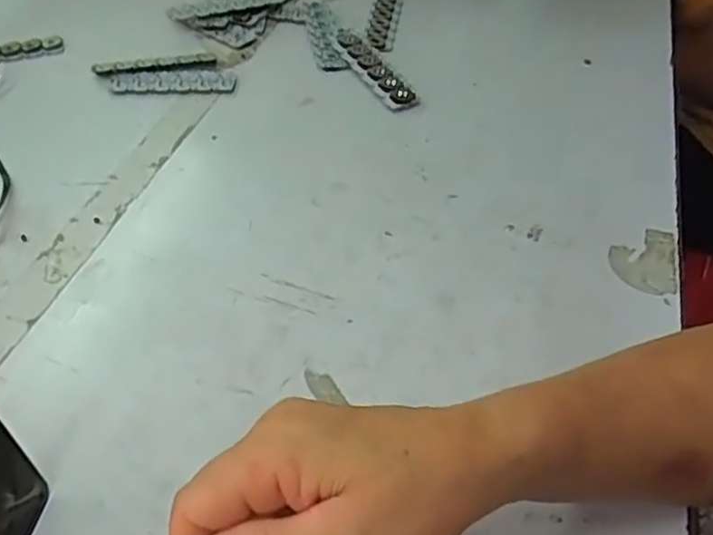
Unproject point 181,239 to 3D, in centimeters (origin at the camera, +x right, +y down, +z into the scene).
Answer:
(-11.8, -1.9, 44.7)

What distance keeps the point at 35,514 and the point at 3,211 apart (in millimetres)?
236

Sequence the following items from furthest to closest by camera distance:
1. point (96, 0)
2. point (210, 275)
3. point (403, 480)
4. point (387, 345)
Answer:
point (96, 0) → point (210, 275) → point (387, 345) → point (403, 480)

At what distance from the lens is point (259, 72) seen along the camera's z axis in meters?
0.587

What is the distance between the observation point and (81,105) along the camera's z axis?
55.8 centimetres

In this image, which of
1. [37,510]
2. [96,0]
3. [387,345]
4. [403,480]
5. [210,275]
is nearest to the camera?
[403,480]

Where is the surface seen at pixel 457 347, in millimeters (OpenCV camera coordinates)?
(59, 47, 385)

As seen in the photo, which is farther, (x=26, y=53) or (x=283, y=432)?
(x=26, y=53)

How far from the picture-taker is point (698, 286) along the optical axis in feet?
2.862

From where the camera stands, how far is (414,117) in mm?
540

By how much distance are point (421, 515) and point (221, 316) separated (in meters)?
0.218

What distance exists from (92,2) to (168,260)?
0.377 meters

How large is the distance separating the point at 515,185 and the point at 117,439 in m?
0.321

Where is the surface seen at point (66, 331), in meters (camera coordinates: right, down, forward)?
(-0.174, 0.038, 0.397)

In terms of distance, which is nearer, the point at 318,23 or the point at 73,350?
the point at 73,350

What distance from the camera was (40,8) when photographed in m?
0.667

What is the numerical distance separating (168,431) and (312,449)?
15.7cm

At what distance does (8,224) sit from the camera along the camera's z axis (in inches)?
17.97

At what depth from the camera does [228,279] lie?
1.391 ft

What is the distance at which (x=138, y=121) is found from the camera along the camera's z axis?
54.1cm

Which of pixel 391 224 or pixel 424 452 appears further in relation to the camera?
pixel 391 224

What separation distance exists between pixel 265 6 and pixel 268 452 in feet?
1.761

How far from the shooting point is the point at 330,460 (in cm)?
21.9
